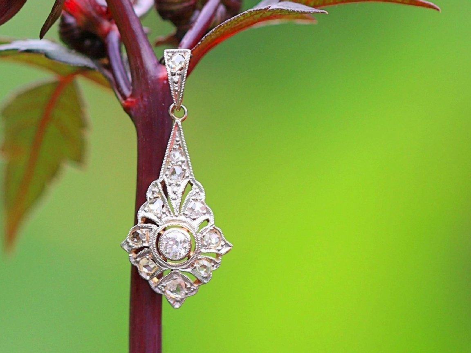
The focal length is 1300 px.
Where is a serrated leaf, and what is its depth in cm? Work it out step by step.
Position in the image: (301, 6)
Endpoints: (193, 48), (428, 1)
Size in pixels = sqrt((428 - 193)^2 + (48 - 1)^2) = 240 px
Physical size ≈ 3.5 cm
Distance = focal length * physical size / size in pixels = 1300 * 3.5 / 240 = 19.0 cm
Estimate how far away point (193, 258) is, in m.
0.20
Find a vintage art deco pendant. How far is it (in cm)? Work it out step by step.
Position in the image: (176, 213)
Endpoints: (176, 49), (176, 306)
Size in pixels = 306 - 49 = 257 px
Physical size ≈ 3.9 cm
Distance = focal length * physical size / size in pixels = 1300 * 3.9 / 257 = 19.7 cm
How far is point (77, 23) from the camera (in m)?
0.21
